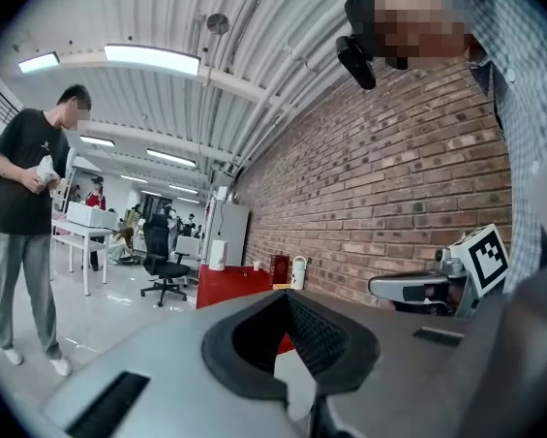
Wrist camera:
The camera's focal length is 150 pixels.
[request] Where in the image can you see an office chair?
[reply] [163, 264]
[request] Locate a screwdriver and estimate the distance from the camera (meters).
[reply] I can't spot any screwdriver.
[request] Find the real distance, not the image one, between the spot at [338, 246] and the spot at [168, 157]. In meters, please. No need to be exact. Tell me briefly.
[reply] Somewhere around 3.80 metres.
